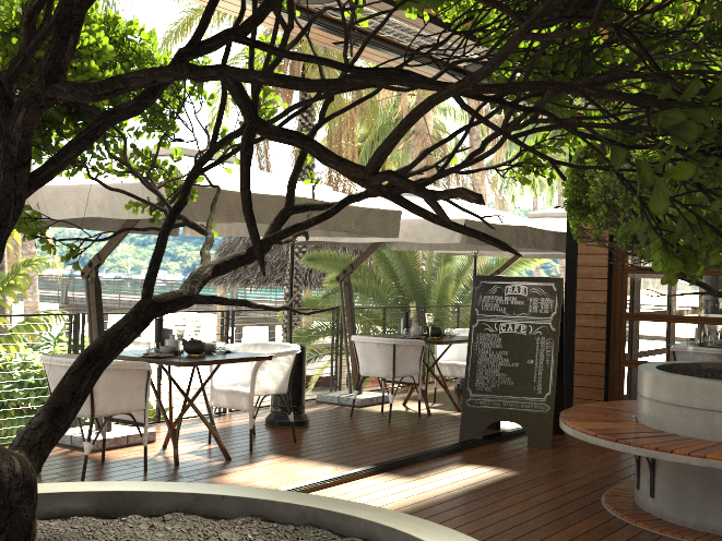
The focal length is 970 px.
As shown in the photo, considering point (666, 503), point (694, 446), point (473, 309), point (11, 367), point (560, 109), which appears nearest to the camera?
point (560, 109)

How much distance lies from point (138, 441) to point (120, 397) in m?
1.28

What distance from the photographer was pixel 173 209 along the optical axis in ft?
6.06

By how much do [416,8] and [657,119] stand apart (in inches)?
71.3

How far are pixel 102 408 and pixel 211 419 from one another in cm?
109

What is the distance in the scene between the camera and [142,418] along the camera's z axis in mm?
6577

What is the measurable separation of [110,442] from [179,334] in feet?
3.73

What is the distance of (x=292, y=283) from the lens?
28.4 feet

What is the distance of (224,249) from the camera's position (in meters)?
27.4

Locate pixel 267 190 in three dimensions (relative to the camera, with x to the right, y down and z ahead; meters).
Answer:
(-0.60, -0.52, 6.24)

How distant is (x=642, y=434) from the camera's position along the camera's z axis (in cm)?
539

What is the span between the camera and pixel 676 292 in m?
9.01

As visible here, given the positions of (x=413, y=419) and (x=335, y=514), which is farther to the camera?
(x=413, y=419)

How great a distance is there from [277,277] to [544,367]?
58.2 ft

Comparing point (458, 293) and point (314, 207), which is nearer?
point (314, 207)

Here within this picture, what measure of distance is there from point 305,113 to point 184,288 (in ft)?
50.2

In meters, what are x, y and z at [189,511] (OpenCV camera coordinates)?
(-0.41, 0.58, 2.31)

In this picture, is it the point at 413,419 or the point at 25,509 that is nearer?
the point at 25,509

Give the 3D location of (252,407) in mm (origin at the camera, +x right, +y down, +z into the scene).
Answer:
(-822, 1043, 7369)

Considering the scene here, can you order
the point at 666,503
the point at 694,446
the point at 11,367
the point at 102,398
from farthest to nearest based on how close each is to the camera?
the point at 11,367
the point at 102,398
the point at 666,503
the point at 694,446

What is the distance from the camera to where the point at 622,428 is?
5613 millimetres

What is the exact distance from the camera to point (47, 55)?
1009 millimetres

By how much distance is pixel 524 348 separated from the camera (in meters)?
8.10
